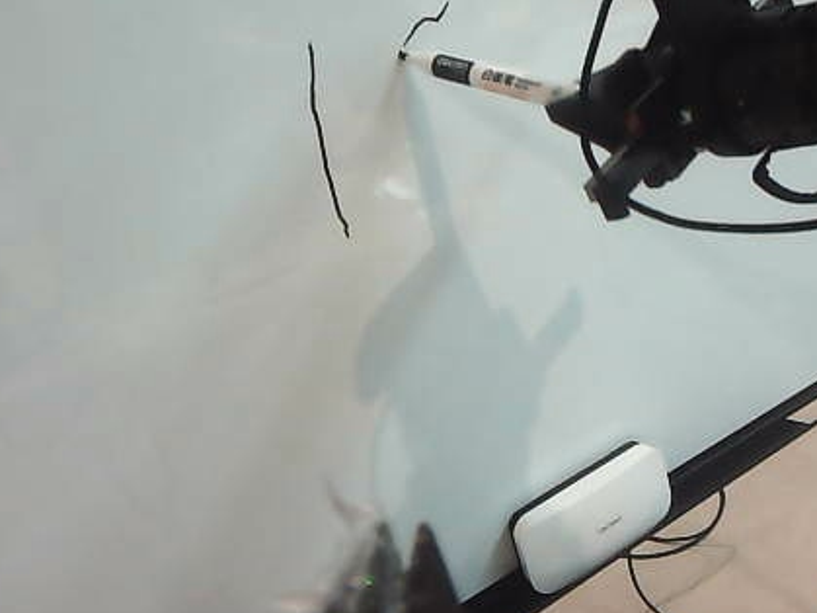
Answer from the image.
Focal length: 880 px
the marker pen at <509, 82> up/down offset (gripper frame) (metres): down: 0.10
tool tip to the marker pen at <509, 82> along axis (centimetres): 40
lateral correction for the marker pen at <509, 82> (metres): right: 0.02
